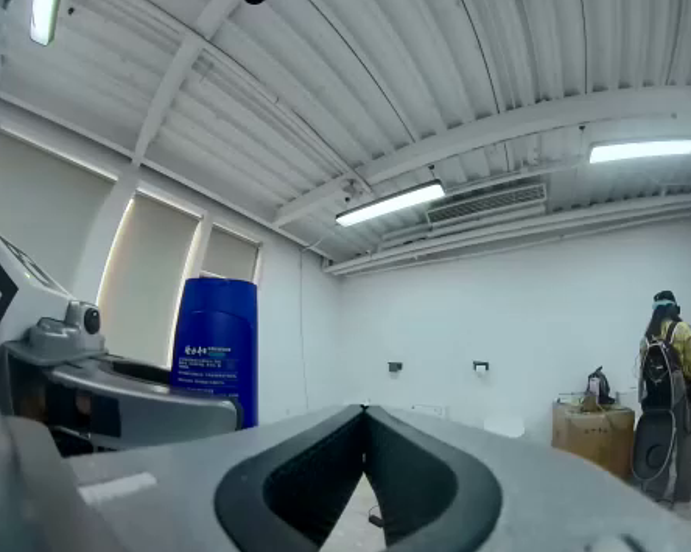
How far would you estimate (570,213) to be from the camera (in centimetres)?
174.9

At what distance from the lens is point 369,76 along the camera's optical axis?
1335 mm

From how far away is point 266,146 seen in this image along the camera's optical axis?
6.527 feet

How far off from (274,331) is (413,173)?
2447 mm

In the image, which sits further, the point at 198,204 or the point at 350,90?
the point at 198,204

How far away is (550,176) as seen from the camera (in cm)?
176.1

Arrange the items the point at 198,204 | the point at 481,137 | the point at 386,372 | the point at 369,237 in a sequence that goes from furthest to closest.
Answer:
the point at 369,237 → the point at 386,372 → the point at 198,204 → the point at 481,137

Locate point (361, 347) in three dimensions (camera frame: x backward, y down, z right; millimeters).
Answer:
(-3371, 1064, 234)

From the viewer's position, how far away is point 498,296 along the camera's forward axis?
240.0cm

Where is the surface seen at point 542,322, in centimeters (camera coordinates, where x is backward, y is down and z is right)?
(-199.9, 48.2, 211.4)

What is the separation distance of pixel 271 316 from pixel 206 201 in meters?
1.61

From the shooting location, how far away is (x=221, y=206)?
2.69 metres

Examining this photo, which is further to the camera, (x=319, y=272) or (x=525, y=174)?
(x=319, y=272)

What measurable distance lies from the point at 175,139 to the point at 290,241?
77.77 inches

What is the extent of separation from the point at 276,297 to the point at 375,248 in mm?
1626

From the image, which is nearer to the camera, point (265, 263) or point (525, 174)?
point (525, 174)

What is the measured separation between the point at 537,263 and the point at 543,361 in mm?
1118

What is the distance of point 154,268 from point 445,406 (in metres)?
3.41

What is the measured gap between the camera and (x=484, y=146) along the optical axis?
168.1cm

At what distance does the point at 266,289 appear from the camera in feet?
9.79

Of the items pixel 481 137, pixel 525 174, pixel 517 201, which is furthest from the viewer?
pixel 517 201

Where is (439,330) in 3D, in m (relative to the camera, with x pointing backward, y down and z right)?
(-2.725, 0.677, 1.171)

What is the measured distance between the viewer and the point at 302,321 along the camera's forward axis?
10.785 ft
